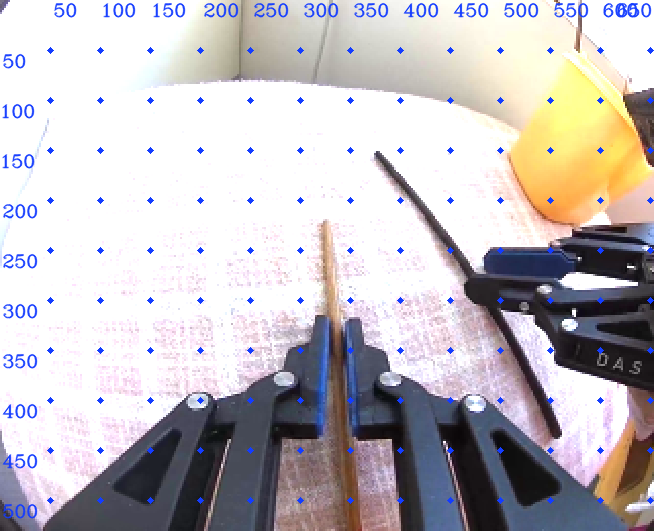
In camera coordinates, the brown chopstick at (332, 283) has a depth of 13.2 cm.
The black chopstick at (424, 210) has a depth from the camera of 16.3 cm.
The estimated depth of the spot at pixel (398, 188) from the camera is 16.9 cm.
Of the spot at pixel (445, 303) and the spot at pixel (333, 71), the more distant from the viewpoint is the spot at pixel (333, 71).
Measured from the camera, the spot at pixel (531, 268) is 12.9 cm away.
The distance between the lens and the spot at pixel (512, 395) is 12.6 cm.
